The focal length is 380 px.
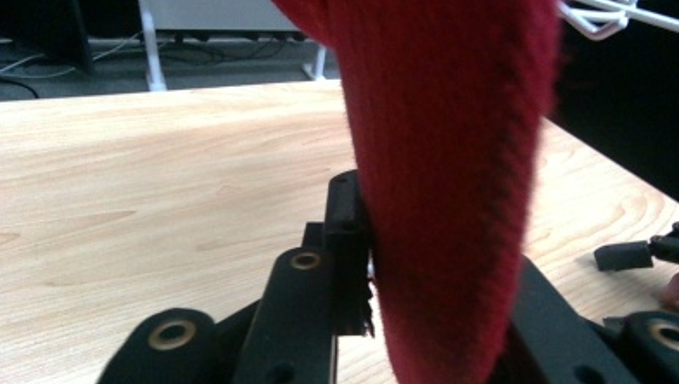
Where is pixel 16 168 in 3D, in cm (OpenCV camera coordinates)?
(-26.0, -1.9, 30.3)

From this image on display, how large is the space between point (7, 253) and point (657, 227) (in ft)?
1.911

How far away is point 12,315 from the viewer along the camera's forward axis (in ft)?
0.712

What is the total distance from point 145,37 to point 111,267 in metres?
1.404

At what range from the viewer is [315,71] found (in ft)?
5.901

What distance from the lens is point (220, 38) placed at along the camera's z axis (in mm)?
1943

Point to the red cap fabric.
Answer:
(448, 172)

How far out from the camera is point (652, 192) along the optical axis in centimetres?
45.1

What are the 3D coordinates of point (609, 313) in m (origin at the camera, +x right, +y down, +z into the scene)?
(0.215, 0.097, 0.293)

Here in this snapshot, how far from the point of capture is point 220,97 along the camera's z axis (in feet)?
1.451

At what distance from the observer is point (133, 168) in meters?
0.325

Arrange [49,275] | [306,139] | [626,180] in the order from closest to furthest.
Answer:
[49,275], [306,139], [626,180]

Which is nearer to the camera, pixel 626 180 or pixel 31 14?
pixel 626 180

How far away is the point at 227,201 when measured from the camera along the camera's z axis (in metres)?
0.315

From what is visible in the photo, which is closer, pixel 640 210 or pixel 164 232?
pixel 164 232

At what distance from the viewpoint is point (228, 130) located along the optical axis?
394mm

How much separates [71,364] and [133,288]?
5.1 cm

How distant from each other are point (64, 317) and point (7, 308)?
32mm
